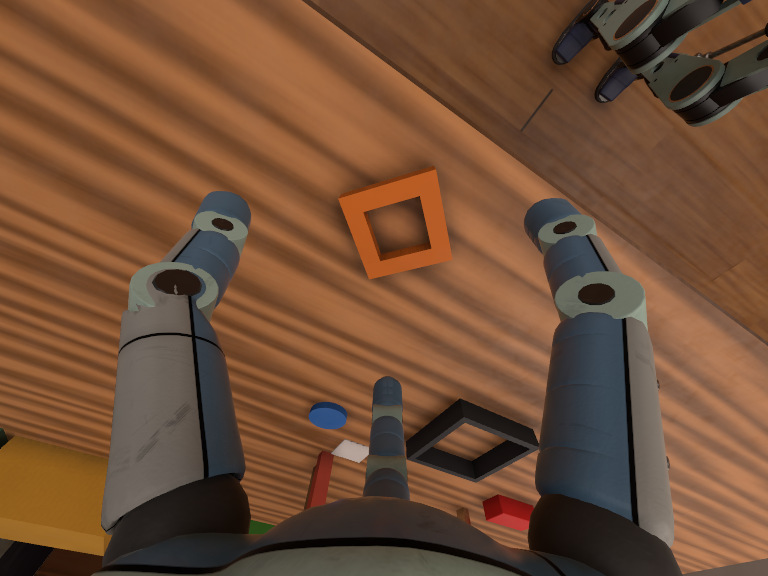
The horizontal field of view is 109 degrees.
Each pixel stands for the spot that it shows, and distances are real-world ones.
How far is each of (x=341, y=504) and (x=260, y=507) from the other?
105.0 centimetres

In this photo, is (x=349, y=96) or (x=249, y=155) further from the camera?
(x=249, y=155)

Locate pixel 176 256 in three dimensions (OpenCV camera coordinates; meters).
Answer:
(-0.056, -0.009, 0.075)

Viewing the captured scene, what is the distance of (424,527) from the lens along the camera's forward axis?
26 millimetres

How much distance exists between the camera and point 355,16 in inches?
33.05

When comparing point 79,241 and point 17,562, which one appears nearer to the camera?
point 79,241

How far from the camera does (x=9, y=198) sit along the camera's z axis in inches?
12.38

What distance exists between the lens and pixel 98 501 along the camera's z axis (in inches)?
24.27

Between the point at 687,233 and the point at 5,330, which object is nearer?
the point at 5,330

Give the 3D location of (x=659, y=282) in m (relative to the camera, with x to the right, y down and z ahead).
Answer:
(0.338, -0.007, 0.340)

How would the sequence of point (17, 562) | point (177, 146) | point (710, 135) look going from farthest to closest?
point (710, 135) → point (17, 562) → point (177, 146)

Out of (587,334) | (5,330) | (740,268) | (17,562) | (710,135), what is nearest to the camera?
(587,334)

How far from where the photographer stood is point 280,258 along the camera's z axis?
1.127ft

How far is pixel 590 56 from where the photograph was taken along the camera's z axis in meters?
0.868

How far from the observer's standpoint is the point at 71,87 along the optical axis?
9.97 inches

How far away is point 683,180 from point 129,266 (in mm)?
1671

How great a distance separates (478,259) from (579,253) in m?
0.261

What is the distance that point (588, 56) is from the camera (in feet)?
2.849

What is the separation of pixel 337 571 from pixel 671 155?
1529 millimetres

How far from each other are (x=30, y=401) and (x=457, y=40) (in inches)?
54.74

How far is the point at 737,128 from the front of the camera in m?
0.957

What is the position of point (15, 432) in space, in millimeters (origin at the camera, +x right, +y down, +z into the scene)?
(-820, 321, 617)

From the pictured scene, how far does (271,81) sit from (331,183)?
0.317 ft
